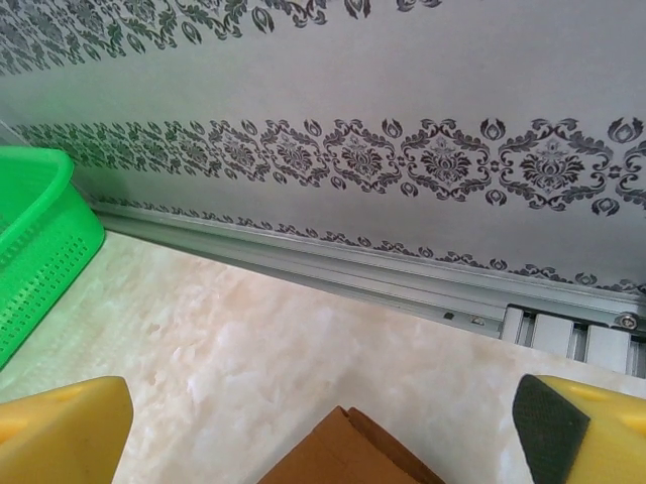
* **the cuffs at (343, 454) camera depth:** 23.6 cm.
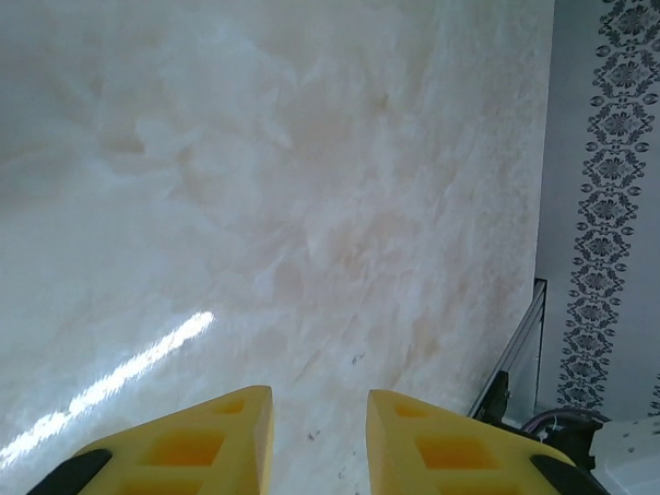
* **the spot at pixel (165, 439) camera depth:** 6.9 cm.
